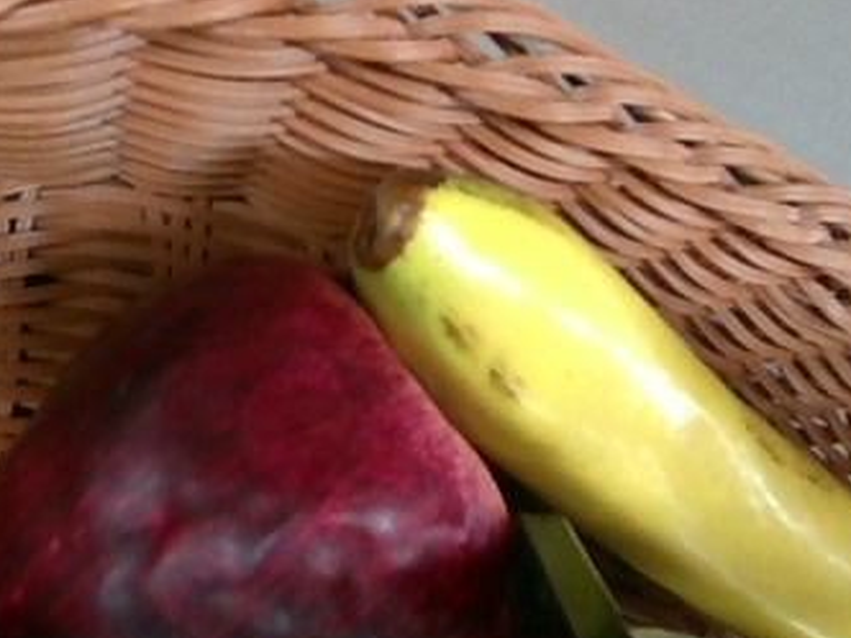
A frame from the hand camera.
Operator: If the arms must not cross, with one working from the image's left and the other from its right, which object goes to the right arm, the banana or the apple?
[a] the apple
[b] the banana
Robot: [b] the banana
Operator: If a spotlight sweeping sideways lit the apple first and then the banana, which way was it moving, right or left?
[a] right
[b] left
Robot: [a] right
